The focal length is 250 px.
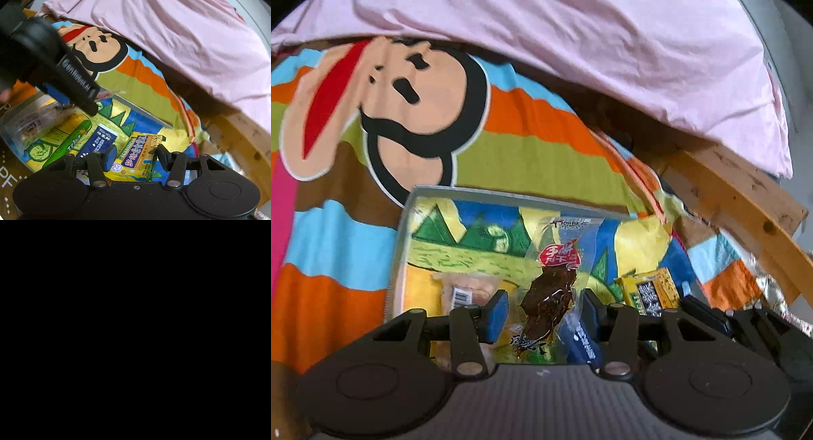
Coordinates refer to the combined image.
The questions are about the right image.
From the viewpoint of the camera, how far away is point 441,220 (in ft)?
0.805

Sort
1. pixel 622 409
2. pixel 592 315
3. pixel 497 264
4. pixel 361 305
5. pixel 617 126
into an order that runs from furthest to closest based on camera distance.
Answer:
pixel 617 126 > pixel 497 264 > pixel 361 305 > pixel 592 315 > pixel 622 409

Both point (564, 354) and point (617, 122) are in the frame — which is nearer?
point (564, 354)

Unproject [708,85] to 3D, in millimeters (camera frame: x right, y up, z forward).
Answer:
(363, 330, 391)

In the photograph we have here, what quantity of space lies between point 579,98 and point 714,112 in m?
0.313

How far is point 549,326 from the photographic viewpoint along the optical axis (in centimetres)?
13.5

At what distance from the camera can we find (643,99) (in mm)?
408

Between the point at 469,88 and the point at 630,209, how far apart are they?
0.997 feet

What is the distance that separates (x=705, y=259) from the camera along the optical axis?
0.347 m

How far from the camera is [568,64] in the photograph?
1.175 feet

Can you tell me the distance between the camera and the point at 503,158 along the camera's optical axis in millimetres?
298

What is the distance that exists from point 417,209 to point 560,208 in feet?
0.545

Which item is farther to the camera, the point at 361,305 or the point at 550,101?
the point at 550,101

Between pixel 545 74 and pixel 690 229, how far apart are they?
1.234 ft

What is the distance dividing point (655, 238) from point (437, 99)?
1.177 feet

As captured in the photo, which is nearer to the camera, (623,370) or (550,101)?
(623,370)

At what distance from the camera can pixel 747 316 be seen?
13.4cm

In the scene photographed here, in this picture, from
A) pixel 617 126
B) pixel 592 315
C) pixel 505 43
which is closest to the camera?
pixel 592 315

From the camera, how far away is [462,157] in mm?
274

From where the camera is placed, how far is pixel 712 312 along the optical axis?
15.5 centimetres

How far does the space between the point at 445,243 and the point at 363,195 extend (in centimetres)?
9.7

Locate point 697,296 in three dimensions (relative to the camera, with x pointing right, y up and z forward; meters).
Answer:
(0.209, -0.083, 0.286)

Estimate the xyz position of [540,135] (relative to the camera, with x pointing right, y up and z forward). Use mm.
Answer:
(-5, 137, 325)
